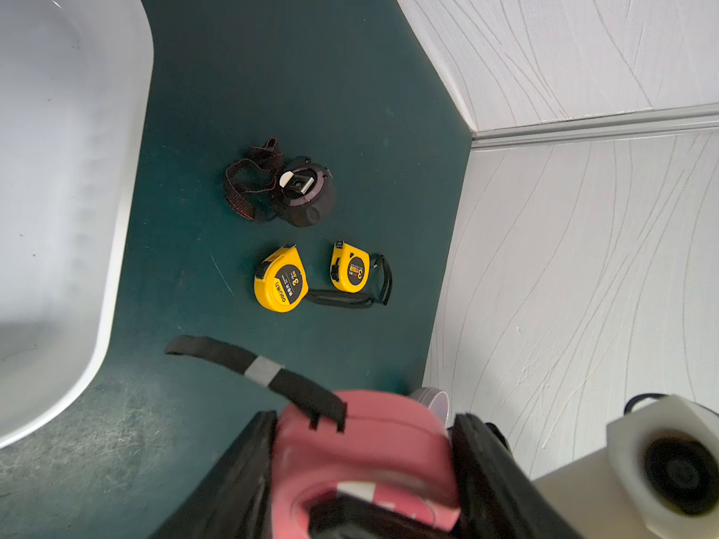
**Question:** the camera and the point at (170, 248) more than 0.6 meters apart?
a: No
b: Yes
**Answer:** a

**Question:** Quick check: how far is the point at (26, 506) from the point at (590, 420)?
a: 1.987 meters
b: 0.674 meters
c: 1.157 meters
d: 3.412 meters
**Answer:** b

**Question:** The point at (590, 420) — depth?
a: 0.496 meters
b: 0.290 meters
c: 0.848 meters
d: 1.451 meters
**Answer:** a

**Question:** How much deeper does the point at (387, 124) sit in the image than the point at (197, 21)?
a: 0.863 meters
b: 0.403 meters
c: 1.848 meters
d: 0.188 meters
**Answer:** d

